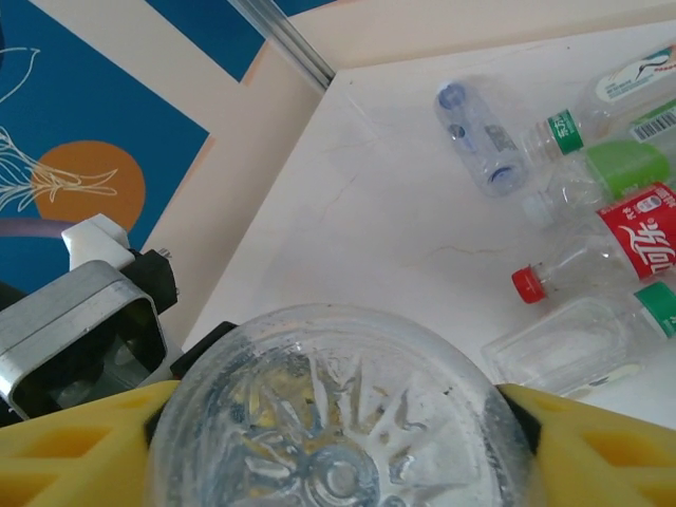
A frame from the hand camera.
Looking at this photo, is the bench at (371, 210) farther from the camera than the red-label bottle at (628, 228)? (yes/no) Yes.
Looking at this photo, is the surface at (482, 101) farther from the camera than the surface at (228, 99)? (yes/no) No.
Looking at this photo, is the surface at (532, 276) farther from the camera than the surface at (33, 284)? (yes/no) No.
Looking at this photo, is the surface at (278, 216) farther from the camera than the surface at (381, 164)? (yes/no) Yes.
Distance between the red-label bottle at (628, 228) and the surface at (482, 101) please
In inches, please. 10.6
